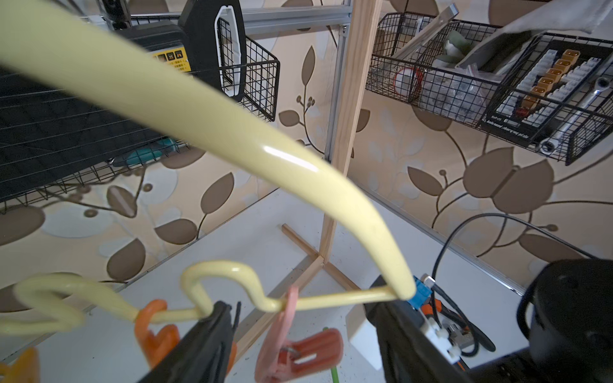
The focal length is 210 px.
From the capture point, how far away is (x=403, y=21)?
455mm

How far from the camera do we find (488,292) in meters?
0.480

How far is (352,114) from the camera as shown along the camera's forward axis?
255mm

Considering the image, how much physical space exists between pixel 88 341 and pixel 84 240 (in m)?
0.175

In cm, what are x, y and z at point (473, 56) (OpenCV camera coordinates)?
(26.6, -20.0, 33.7)

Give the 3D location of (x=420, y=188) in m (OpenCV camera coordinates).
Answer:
(0.343, -0.008, 0.638)

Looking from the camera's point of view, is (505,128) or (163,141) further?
(505,128)

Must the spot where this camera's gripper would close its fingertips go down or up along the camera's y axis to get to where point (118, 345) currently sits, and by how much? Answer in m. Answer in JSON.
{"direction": "down", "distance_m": 0.210}

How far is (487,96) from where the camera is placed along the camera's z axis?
313 mm

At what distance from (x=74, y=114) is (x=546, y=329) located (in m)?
0.346

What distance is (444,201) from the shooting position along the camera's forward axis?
1.984 feet

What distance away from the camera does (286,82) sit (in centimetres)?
53.1

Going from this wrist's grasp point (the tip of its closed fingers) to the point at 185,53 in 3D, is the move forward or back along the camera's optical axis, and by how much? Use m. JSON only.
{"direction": "forward", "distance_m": 0.102}

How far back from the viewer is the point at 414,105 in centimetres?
41.7

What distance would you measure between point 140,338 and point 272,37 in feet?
1.661

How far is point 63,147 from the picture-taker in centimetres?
17.8

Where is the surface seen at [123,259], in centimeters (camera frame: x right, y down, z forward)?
(-38.0, 13.4, 44.4)

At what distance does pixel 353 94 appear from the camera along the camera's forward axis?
0.794ft

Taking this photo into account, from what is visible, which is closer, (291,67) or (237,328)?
(237,328)

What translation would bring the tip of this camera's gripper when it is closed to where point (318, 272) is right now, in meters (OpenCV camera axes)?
(0.028, 0.126, 0.398)

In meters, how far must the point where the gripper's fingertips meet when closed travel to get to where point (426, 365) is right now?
0.049

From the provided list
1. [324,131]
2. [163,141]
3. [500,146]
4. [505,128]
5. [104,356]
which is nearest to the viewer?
[163,141]

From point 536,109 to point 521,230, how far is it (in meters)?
0.323

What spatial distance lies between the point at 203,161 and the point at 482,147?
0.633 meters

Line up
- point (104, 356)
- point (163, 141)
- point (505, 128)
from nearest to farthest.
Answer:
point (163, 141) → point (505, 128) → point (104, 356)

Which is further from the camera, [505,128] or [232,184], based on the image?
[232,184]

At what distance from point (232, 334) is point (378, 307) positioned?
0.067 metres
